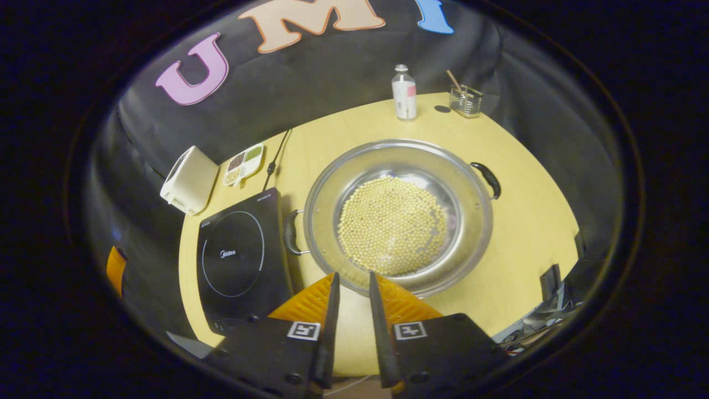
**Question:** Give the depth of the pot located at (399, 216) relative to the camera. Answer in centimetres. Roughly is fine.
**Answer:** 30

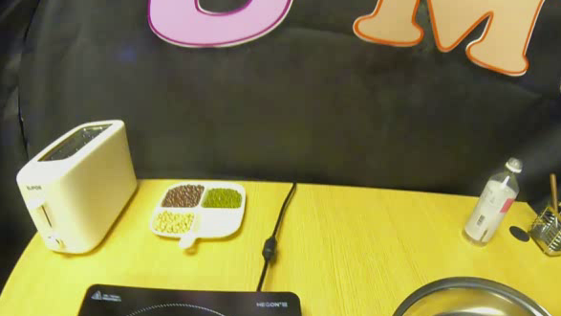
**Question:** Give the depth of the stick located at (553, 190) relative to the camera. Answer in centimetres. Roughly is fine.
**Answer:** 45

